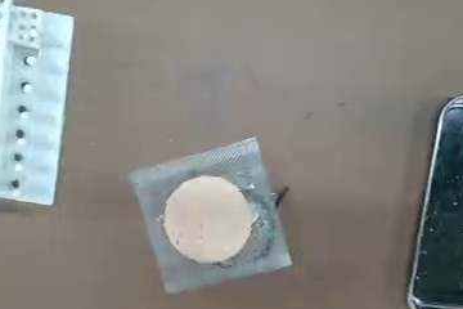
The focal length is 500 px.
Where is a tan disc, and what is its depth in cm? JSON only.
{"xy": [208, 215], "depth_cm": 46.8}
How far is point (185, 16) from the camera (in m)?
0.557
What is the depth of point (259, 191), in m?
0.470
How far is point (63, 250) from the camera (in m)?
0.612
